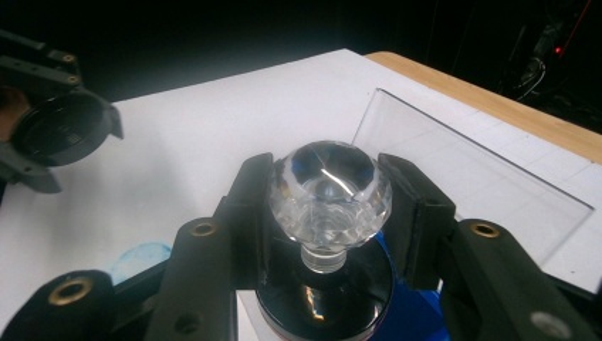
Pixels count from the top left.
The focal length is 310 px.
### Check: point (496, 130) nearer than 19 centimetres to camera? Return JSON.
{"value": false}

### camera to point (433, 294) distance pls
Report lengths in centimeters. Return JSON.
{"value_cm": 17.5}

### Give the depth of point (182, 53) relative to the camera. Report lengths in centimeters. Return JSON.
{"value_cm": 102.0}

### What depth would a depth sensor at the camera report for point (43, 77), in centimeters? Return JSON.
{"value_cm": 20.8}

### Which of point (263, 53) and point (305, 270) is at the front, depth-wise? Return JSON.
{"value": "point (305, 270)"}

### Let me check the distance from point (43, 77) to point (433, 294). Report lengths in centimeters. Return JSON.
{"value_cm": 28.7}

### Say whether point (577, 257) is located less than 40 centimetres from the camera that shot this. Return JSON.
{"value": true}

